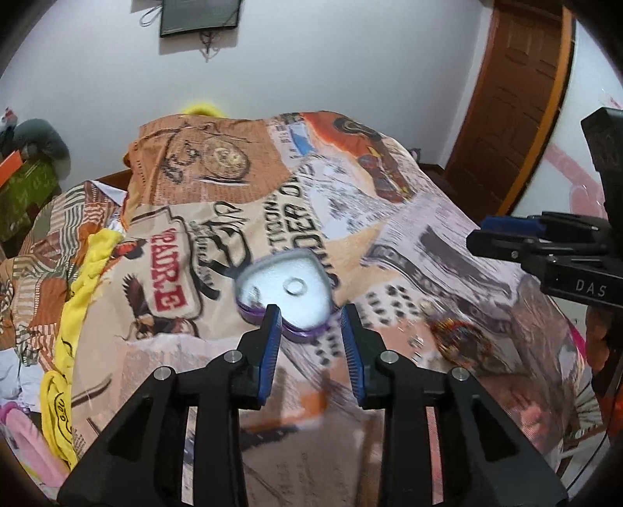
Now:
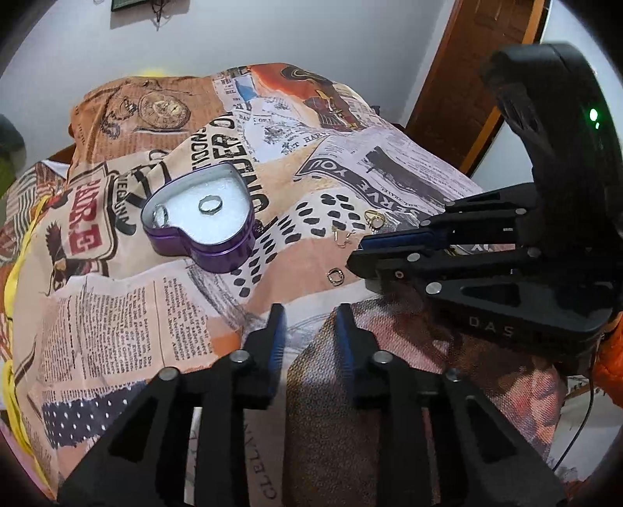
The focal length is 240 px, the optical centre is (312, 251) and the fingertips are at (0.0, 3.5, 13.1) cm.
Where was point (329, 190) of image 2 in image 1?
[392, 281]
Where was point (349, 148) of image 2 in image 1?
[406, 232]
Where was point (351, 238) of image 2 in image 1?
[410, 325]
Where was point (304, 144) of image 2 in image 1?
[368, 224]
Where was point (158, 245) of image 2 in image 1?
[249, 317]
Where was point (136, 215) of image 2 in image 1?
[221, 283]
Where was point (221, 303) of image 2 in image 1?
[306, 370]
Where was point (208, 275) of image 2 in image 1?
[293, 345]
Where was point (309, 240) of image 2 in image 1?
[379, 328]
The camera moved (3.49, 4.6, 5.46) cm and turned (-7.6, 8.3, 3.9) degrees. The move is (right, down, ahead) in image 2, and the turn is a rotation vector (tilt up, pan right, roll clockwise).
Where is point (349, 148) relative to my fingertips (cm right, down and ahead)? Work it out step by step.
Same point in image 1: (406, 232)
Lens distortion: too large to triangulate
Depth by eye ≈ 26.0 cm
Right of the camera ≈ 4.4 cm
Down from the camera ≈ -12.0 cm
From the fingertips = (right, down, depth) - fingertips = (4.4, -12.0, 26.0) - (0.0, 3.5, 13.1) = (4.4, -15.5, 12.9) cm
Would closing now pinch that exact spot? no
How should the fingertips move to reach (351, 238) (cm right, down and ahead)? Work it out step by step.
Same point in image 1: (410, 325)
Lens distortion: too large to triangulate
Depth by eye ≈ 16.6 cm
Right of the camera = (x - centre x) × depth / focal length = (351 - 312) × 16.6 / 240 = 2.7 cm
Down from the camera = (y - centre y) × depth / focal length = (238 - 251) × 16.6 / 240 = -0.9 cm
From the fingertips = (right, down, depth) - fingertips = (2.7, -0.9, 16.6) - (0.0, 3.5, 13.1) = (2.7, -4.4, 3.5) cm
Would closing now pinch that exact spot? no
